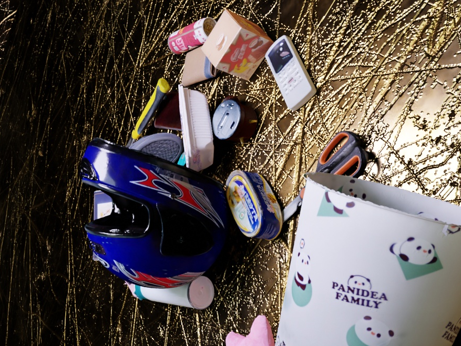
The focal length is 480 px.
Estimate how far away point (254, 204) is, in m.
0.865
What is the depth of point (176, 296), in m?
1.016
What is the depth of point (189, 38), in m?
1.109
